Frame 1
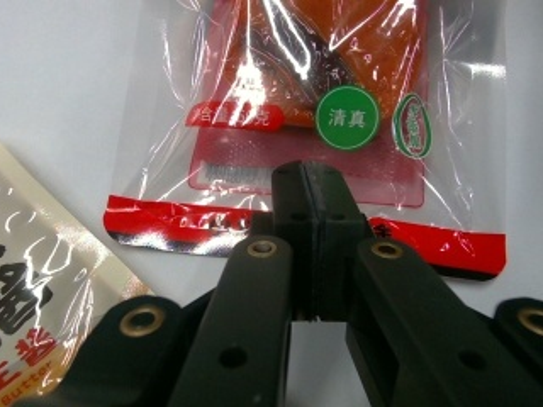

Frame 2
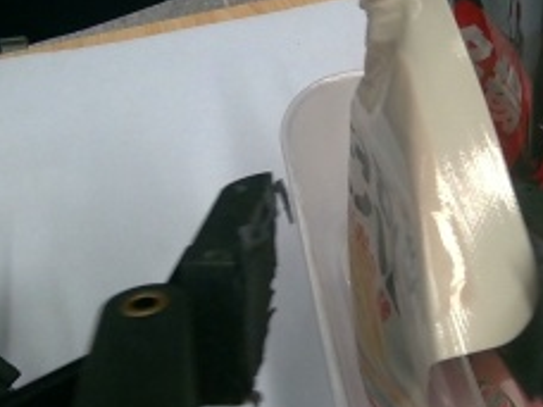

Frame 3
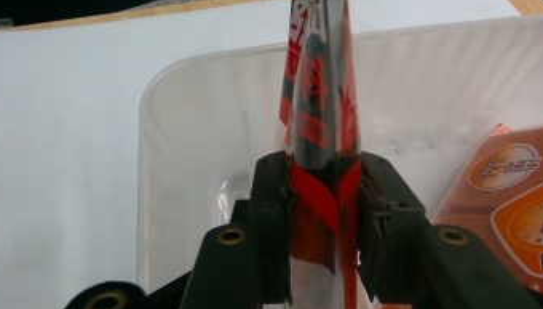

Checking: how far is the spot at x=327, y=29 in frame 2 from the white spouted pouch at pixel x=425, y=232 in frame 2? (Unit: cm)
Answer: 28.0
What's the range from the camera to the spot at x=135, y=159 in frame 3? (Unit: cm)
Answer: 23.1
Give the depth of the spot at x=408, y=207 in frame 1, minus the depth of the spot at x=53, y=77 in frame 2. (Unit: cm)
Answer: -21.8
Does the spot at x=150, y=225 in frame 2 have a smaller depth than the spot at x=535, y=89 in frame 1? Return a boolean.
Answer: False
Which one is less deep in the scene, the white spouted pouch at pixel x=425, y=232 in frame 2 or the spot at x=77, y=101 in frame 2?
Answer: white spouted pouch at pixel x=425, y=232 in frame 2
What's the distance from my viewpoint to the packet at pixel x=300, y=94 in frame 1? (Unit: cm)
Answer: 11.5
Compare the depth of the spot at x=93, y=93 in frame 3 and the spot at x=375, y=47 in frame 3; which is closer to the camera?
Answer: spot at x=375, y=47 in frame 3
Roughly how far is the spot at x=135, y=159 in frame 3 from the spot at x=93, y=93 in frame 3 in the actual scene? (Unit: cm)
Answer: 7.0
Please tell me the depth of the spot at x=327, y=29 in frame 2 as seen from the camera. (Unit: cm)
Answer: 32.7
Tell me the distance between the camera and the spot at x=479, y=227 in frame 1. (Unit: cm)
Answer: 11.0
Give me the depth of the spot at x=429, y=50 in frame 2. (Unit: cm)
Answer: 7.5
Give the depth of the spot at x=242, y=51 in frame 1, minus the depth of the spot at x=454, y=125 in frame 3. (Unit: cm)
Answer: -10.0
